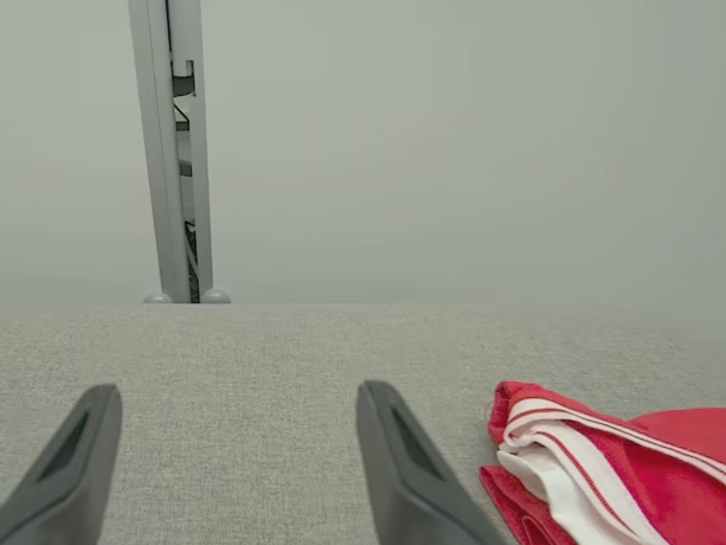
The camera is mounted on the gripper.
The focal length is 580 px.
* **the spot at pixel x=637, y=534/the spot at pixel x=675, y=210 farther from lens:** The spot at pixel x=675, y=210
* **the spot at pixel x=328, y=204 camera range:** 0.696 meters
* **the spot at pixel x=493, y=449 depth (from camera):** 0.291 meters
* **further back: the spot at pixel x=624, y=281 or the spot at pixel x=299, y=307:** The spot at pixel x=624, y=281
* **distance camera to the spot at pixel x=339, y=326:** 0.398 meters
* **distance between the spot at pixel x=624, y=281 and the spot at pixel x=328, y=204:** 0.356 meters
